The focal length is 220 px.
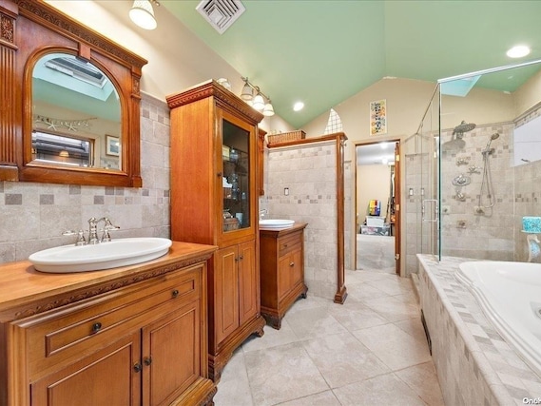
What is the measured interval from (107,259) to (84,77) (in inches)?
42.0

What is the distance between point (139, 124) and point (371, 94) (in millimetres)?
3383

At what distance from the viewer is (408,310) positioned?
228cm

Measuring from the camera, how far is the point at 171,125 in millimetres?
1609

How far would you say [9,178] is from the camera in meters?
0.96

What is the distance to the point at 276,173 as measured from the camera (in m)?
2.92

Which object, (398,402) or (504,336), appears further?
(398,402)

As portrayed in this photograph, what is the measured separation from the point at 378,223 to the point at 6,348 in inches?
300

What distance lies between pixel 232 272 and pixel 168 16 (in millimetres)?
1903

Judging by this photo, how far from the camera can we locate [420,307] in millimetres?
2162

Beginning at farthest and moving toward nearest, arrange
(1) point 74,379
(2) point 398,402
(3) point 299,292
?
(3) point 299,292 → (2) point 398,402 → (1) point 74,379

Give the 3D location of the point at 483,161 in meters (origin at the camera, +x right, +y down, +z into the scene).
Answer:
(2.48, -0.49, 2.58)

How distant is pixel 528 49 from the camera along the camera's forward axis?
1.99m

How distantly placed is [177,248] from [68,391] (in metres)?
0.65

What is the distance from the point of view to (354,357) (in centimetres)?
159

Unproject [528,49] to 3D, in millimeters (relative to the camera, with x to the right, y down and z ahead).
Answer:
(2315, -1374, 1990)

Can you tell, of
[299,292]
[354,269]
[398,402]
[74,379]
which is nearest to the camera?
[74,379]

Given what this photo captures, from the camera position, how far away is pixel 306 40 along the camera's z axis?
2213mm

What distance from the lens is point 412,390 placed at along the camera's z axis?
1.31 meters

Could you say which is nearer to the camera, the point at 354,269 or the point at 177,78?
the point at 177,78

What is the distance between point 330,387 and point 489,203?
8.90ft

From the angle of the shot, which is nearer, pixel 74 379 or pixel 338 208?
pixel 74 379

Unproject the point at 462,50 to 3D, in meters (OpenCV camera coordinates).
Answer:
(1.94, -1.54, 2.25)
